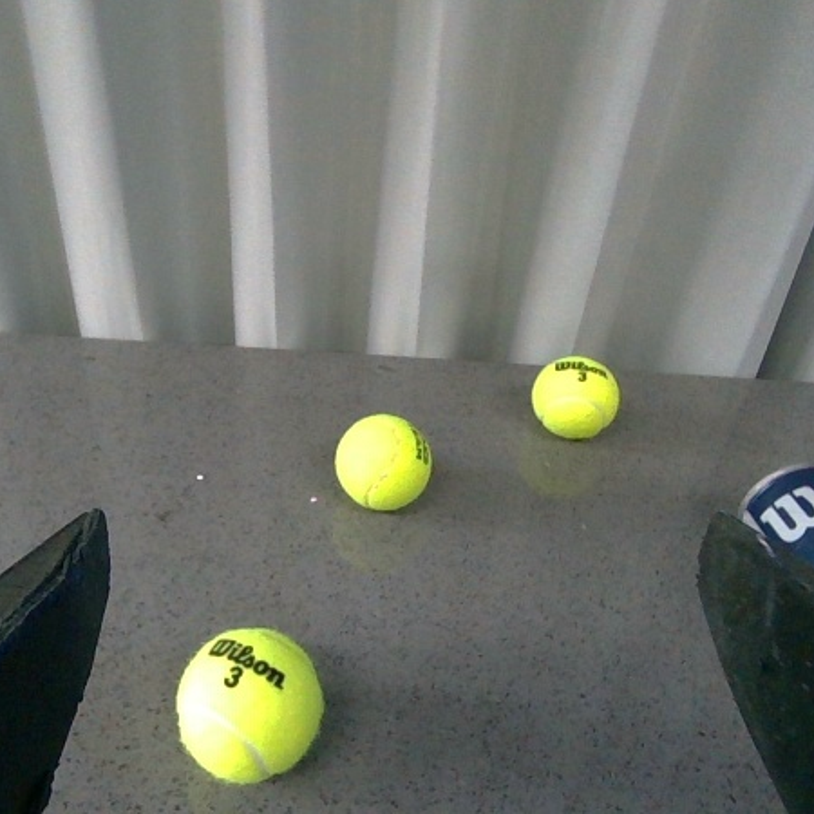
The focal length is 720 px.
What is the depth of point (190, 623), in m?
0.418
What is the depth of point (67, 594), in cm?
8.4
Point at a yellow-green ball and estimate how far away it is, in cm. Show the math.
Position in the image: (576, 388)
Opposite edges: (532, 397), (619, 397)
Span in the image = 619 - 532 = 87 px
Actual span ~ 6.8 cm
Depth = focal length * actual span / span in the image = 720 * 6.8 / 87 = 56.3 cm
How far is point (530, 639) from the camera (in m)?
0.422
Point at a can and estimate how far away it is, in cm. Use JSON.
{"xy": [809, 507], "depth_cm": 35.9}
